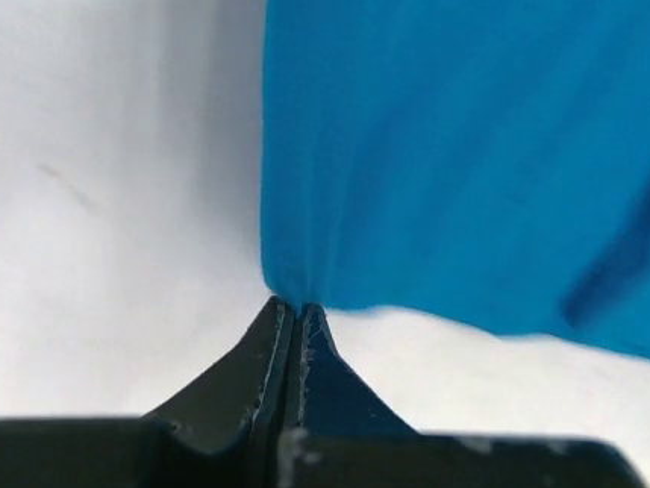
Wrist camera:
Identify whichever of the surface at (x=8, y=162) and the surface at (x=387, y=431) lies farther from the camera.
surface at (x=8, y=162)
Give me the depth of the surface at (x=425, y=62). Use mm. Leave out the unit.
175
i need the depth for the surface at (x=629, y=273)
Use mm. Leave out the unit.
231
Work out how far the cloth located at (x=517, y=105) is from the surface at (x=387, y=431). Use mm. Leave out the unit.
142
Which is more close to camera, the surface at (x=0, y=147) or the surface at (x=187, y=305)?
surface at (x=0, y=147)
